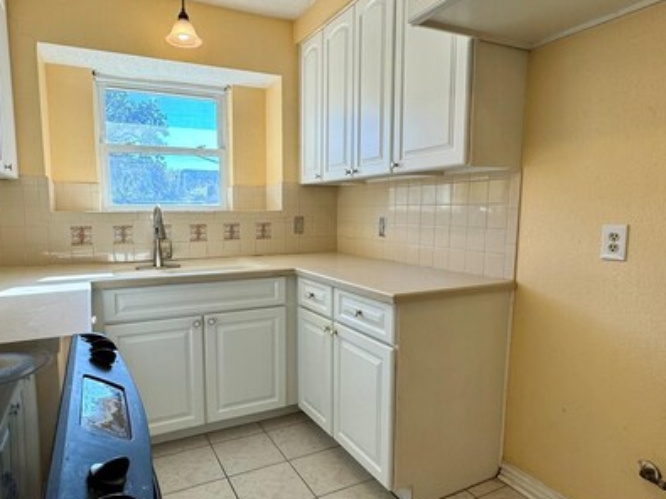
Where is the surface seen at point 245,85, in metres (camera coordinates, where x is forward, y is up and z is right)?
(2.99, 1.07, -0.59)

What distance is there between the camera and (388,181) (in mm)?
2530

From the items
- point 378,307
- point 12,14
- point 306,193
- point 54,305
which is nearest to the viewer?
point 54,305

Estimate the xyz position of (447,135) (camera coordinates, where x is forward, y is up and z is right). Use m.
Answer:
(1.77, 0.42, 0.43)

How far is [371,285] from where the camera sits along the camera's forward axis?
71.5 inches

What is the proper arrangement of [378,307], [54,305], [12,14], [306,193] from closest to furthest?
[54,305]
[378,307]
[12,14]
[306,193]

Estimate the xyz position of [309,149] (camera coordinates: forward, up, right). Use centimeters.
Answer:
(277, 60, -15)

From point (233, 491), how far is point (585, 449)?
1359mm

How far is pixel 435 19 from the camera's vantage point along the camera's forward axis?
1548 millimetres

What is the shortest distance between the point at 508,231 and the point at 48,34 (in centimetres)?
239

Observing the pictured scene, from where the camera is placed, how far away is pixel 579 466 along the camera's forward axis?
67.0 inches

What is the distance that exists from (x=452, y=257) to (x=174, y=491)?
1.58 meters

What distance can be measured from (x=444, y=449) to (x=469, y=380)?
29cm

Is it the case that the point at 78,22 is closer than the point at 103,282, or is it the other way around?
the point at 103,282

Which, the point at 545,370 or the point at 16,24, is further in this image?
the point at 16,24

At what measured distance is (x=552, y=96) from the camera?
1.74 meters

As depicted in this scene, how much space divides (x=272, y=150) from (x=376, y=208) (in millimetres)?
862

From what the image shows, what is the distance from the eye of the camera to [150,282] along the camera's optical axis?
1998 mm

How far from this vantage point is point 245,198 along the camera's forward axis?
9.96 feet

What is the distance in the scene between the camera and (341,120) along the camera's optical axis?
8.00ft

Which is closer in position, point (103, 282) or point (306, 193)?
point (103, 282)

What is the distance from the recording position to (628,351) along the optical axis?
1.55 metres

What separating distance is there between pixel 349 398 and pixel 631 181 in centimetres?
130
